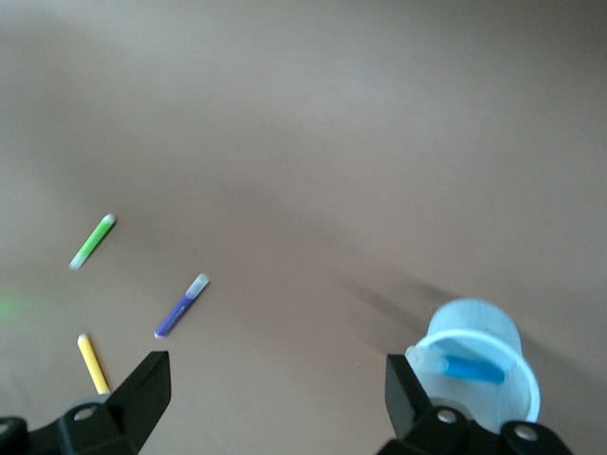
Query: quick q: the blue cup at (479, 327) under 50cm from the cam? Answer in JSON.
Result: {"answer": true}
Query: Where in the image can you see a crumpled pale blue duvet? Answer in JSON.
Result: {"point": null}
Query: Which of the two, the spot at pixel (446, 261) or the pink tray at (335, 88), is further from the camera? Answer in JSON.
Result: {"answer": null}
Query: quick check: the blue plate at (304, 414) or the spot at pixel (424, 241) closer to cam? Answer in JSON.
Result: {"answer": null}
